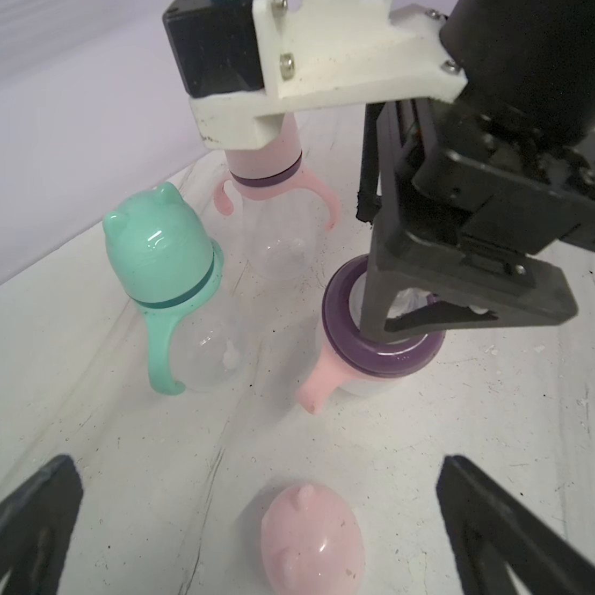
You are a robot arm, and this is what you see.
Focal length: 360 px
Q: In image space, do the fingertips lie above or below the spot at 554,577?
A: Above.
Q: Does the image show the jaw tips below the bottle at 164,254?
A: Yes.
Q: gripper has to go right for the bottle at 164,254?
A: No.
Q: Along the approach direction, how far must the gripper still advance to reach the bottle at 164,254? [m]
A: 0.142 metres.
